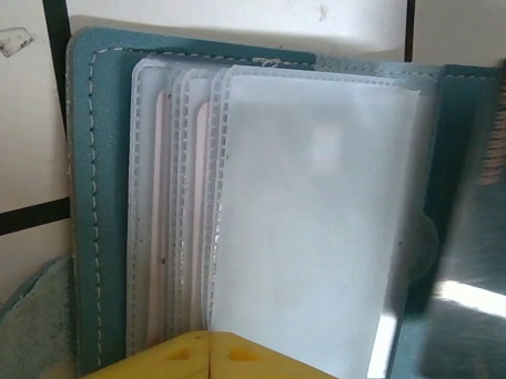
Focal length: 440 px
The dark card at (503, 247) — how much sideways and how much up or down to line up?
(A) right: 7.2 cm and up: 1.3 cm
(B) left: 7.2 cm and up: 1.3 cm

(A) right: 7.2 cm and up: 1.3 cm

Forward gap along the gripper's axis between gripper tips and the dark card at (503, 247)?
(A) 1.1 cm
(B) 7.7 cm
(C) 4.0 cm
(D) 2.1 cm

(D) 2.1 cm

